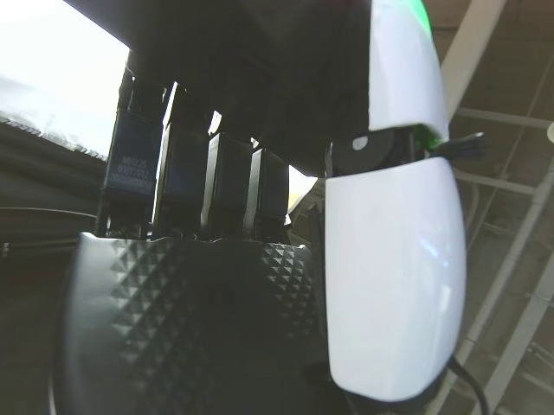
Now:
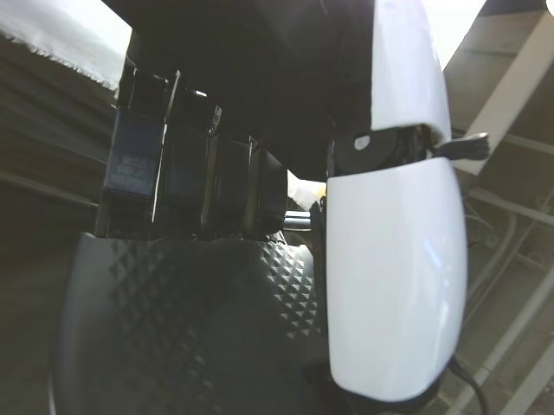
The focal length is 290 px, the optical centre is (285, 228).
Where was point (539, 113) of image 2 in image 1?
[487, 83]
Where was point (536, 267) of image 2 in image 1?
[503, 233]
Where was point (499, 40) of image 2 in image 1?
[440, 14]
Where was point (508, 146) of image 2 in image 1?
[462, 119]
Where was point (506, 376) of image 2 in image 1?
[490, 342]
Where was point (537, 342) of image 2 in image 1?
[515, 305]
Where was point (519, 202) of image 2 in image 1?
[480, 172]
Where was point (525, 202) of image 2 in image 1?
[485, 172]
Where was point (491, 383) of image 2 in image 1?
[477, 352]
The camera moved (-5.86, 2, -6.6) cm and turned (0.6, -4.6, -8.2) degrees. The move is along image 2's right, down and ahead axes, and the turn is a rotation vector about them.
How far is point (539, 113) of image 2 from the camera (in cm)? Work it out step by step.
In image 1: (487, 83)
Lens distortion: too large to triangulate
Depth by eye ~ 192.9 cm
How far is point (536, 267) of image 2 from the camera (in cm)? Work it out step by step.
In image 1: (503, 233)
Lens distortion: too large to triangulate
Depth by eye ~ 196.9 cm
